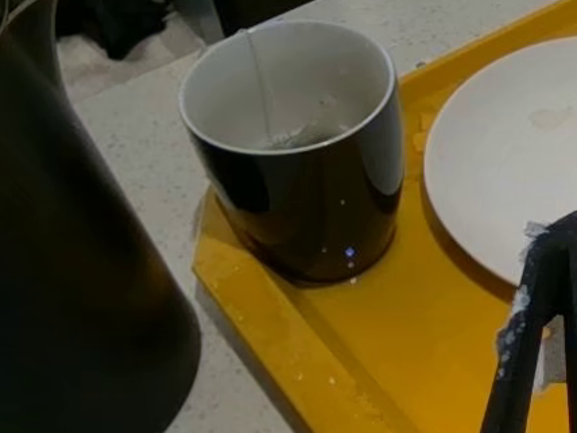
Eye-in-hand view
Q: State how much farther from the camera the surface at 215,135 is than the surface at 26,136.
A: 9.5cm
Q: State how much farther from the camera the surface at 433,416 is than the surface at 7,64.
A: 7.0cm
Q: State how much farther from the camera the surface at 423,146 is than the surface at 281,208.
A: 9.8cm
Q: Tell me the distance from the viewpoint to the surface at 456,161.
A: 45.1cm
